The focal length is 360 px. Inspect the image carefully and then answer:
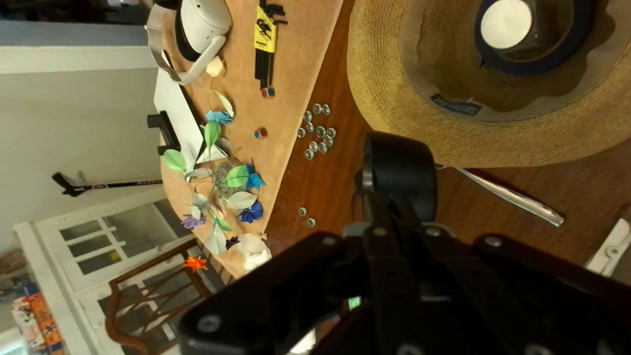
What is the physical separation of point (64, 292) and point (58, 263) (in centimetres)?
20.7

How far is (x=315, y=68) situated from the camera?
2.036 ft

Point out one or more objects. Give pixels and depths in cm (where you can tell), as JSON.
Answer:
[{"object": "spoon", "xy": [513, 197], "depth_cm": 45.7}, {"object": "dark ring", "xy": [523, 66]}, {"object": "white lid", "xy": [506, 24], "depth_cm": 32.3}]

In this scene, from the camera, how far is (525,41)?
328 millimetres

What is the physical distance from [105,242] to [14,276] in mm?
549

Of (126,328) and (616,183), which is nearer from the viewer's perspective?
(616,183)

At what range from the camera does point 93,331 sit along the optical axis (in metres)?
1.742

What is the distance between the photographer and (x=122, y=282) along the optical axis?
6.225 feet

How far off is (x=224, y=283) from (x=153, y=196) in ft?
3.438

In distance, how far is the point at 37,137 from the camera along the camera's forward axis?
183.1 centimetres

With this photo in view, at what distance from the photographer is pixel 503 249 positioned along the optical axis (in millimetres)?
115

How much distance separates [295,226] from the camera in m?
0.780

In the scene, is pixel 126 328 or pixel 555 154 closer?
pixel 555 154

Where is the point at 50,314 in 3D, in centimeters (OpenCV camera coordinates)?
(-134.2, 68.1, 181.2)

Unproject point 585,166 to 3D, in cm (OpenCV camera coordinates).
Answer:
(29.6, -1.4, 40.0)

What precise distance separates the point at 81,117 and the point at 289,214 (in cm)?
170.5

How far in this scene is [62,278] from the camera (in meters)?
1.922

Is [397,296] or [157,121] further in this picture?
[157,121]
